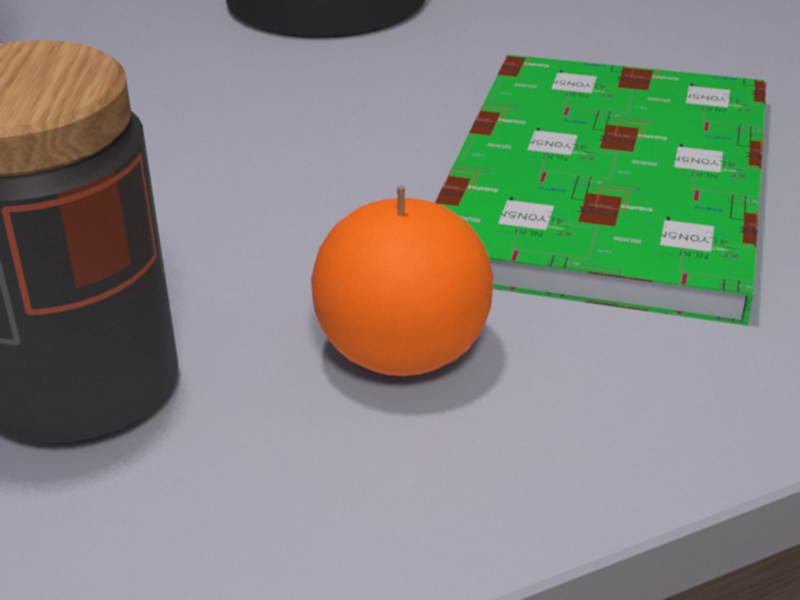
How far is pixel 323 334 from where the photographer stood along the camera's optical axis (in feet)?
1.440

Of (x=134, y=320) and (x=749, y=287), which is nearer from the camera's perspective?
(x=134, y=320)

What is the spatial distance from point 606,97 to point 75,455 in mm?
304

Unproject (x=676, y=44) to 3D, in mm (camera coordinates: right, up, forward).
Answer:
(149, 138, 647)

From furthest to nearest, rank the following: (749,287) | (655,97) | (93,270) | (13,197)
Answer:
1. (655,97)
2. (749,287)
3. (93,270)
4. (13,197)

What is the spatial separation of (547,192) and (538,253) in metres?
0.046

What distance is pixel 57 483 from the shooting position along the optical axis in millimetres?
377

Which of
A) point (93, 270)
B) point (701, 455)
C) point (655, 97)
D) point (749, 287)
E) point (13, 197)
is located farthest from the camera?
point (655, 97)

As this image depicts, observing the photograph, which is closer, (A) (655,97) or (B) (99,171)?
(B) (99,171)

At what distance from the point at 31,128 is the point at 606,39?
1.319 feet

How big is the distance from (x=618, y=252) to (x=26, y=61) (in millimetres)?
223

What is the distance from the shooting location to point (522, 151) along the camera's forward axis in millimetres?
521

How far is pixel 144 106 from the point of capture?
23.38 inches

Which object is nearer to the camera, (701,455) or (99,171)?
(99,171)

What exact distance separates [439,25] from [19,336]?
379 mm

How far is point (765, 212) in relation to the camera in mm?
505

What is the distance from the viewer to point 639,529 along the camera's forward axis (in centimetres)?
35.8

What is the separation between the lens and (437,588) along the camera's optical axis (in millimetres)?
340

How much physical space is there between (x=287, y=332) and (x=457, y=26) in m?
0.293

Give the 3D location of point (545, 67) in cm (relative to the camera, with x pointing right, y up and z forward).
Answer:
(7.2, 11.4, 59.2)

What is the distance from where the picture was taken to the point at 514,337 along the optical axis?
436 mm

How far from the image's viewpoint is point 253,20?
66.4 cm

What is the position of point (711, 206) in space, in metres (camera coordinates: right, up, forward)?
(0.125, 0.037, 0.482)
